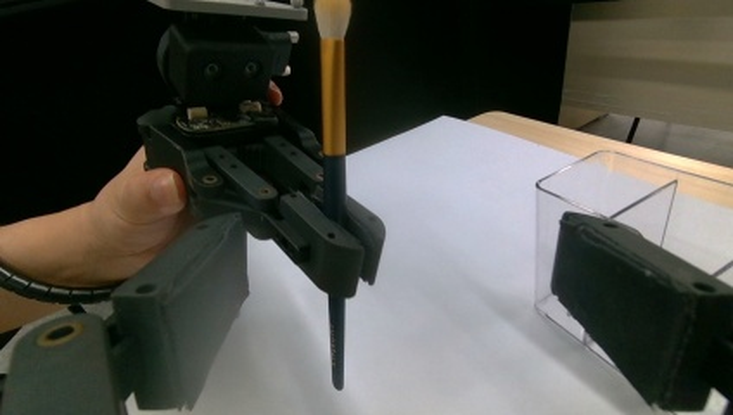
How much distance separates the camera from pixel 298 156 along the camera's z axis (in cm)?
17.8

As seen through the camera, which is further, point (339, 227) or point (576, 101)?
point (576, 101)

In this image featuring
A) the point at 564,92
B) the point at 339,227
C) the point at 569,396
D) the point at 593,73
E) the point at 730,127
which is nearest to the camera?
the point at 339,227

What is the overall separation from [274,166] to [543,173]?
12.85 inches

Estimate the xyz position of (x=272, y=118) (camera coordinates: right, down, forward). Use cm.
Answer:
(-4.8, -4.5, 19.2)

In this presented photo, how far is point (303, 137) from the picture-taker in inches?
7.50

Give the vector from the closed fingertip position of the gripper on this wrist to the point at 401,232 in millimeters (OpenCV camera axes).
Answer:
(27, 19, 263)

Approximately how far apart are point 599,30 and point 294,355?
5.229 feet

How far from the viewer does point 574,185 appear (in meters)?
0.226

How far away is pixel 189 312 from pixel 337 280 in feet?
0.211

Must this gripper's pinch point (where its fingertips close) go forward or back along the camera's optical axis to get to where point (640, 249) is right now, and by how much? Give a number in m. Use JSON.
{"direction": "back", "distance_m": 0.039}

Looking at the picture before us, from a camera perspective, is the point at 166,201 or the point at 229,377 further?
the point at 229,377

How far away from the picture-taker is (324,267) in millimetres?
127

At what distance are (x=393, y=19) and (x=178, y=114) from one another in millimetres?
1136

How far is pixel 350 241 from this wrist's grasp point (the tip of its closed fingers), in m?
0.019

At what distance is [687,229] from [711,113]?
1.367 m

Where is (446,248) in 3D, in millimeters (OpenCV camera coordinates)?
(74, 38, 341)

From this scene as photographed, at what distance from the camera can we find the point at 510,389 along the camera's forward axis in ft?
0.720

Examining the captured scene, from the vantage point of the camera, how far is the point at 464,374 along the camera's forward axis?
0.234 meters

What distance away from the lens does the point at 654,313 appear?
0.066 meters

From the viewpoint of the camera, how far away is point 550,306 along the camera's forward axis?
0.815 ft

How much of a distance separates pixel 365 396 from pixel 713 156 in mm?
1832

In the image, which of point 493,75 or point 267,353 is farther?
point 493,75

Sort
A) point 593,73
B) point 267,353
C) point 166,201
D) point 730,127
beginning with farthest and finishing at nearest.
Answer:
point 593,73
point 730,127
point 267,353
point 166,201

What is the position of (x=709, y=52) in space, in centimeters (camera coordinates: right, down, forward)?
(102.9, -46.0, 111.8)

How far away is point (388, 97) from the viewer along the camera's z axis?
1.268m

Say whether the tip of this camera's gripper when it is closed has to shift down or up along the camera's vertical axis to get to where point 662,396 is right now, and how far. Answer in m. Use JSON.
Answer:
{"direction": "down", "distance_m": 0.027}
